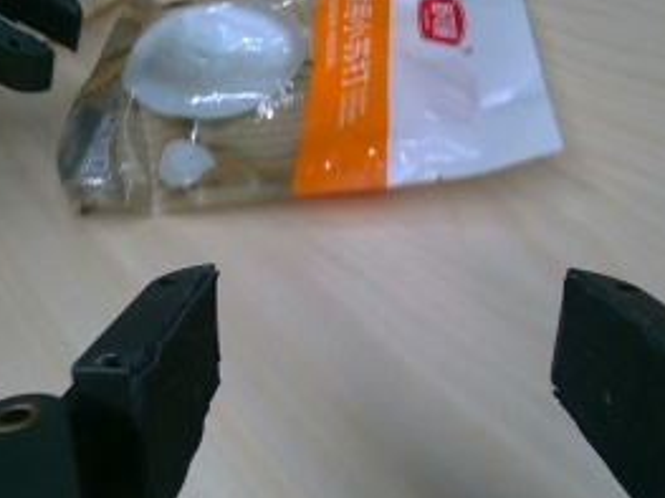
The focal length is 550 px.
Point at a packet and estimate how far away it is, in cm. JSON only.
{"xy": [347, 84], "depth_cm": 23.1}
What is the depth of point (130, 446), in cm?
6.8
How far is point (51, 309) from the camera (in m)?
0.213
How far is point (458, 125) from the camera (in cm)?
20.6
